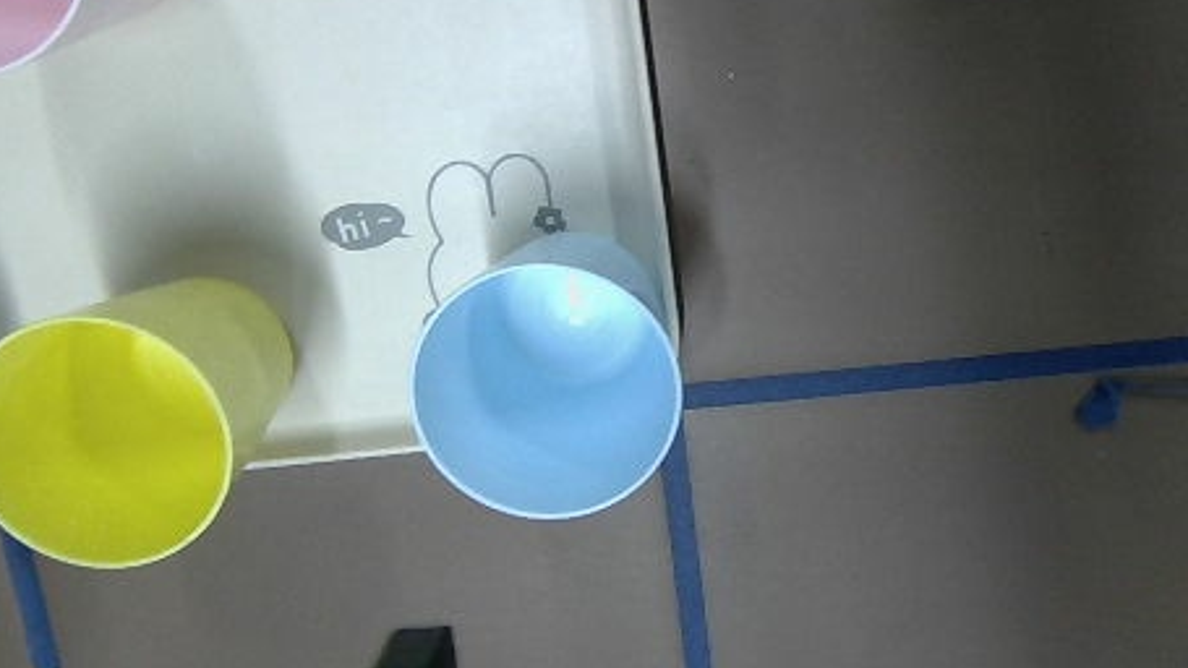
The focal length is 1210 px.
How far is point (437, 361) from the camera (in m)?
0.335
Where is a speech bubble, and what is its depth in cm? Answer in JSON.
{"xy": [361, 225], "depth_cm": 36.2}
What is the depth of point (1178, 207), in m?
0.364
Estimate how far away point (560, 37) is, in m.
0.349
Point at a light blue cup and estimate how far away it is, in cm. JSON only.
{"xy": [547, 392], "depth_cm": 36.5}
